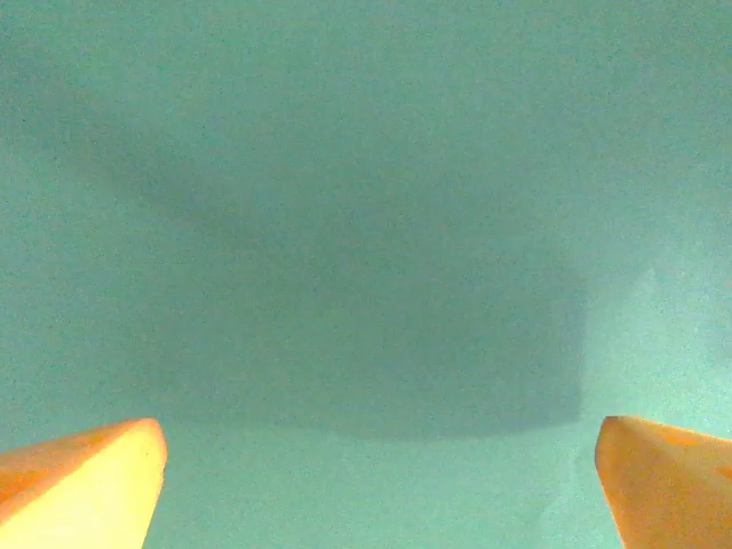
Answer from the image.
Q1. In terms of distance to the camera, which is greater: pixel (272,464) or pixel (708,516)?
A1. pixel (272,464)

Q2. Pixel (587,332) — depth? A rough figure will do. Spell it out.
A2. one hundred millimetres

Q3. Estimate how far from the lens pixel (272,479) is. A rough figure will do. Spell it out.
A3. one hundred seventeen millimetres

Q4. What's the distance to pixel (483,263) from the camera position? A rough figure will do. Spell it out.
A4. ninety-six millimetres

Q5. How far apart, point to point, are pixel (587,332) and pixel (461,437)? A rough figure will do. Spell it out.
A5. thirty-nine millimetres

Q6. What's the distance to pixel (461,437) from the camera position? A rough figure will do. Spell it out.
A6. one hundred ten millimetres

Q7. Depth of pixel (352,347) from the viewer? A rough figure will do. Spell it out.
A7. one hundred four millimetres

